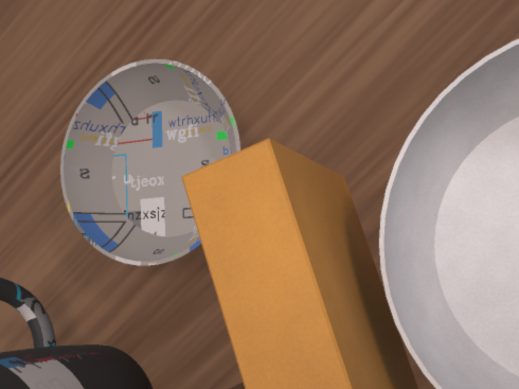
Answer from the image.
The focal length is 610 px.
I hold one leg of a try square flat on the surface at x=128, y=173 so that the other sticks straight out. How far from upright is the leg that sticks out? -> 0 degrees
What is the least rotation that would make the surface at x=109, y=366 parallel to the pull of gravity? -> 5 degrees
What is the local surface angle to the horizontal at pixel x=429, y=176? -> 73 degrees
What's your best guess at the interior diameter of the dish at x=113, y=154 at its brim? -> 8.9 cm
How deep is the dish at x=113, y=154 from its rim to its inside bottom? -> 2.1 cm
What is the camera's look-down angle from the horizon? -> 68 degrees
